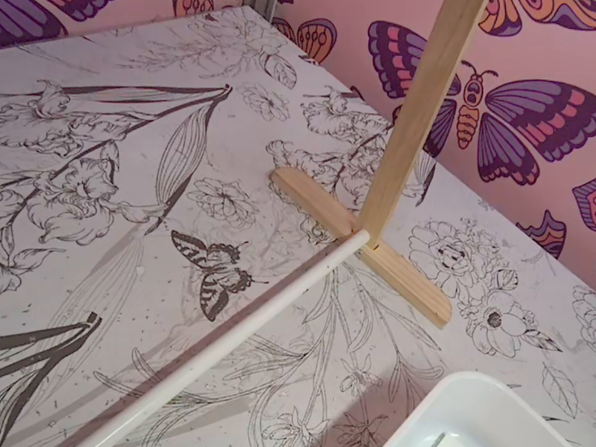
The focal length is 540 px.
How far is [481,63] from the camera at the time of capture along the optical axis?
27.16 inches

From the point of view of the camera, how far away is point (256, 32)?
0.79 metres

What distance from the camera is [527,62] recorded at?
650 mm

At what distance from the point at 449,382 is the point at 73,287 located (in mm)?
284

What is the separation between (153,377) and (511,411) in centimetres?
26.5

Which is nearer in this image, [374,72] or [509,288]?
[509,288]

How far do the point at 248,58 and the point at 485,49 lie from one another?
295mm

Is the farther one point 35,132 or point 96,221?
point 35,132

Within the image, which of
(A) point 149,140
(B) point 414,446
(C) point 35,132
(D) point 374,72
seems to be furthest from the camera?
(D) point 374,72

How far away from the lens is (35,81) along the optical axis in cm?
58.1

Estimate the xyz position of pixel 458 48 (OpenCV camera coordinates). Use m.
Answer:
(0.119, -0.117, 0.404)

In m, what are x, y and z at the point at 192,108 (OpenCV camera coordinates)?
(-0.105, -0.108, 0.631)

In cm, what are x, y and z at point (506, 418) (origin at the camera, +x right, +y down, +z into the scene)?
(16.2, 14.1, 38.6)

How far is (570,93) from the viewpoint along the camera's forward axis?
24.62 inches

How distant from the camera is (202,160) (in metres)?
0.58

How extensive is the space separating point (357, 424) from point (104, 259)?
0.23 metres

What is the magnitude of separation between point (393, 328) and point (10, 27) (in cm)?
47.2

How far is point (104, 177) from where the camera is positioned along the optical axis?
51.9 centimetres

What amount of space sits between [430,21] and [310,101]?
7.15 inches

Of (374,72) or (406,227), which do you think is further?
(374,72)

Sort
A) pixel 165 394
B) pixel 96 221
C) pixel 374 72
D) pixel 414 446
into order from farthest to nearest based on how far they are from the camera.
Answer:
pixel 374 72
pixel 96 221
pixel 414 446
pixel 165 394

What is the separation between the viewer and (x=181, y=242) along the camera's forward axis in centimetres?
49.1

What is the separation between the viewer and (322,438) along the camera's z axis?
39.3cm
